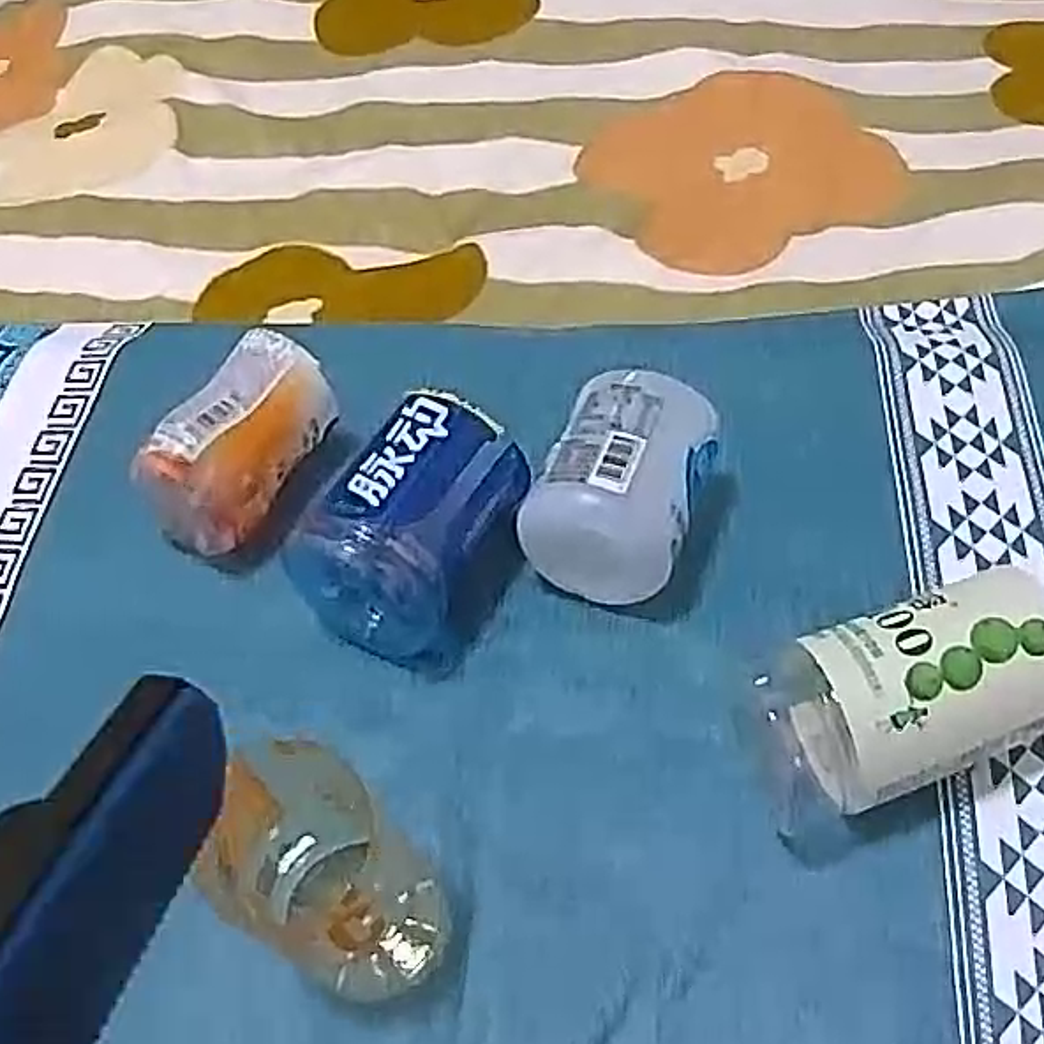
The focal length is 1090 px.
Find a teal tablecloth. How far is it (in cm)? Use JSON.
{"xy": [665, 877], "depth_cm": 34.1}
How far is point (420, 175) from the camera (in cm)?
94.9
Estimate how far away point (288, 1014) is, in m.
0.30
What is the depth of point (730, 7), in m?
1.12
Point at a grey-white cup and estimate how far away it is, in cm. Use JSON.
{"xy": [621, 484], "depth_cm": 38.9}
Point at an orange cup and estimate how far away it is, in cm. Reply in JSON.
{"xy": [233, 439], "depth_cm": 41.7}
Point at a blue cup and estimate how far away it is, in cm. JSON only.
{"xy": [410, 524], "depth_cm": 37.9}
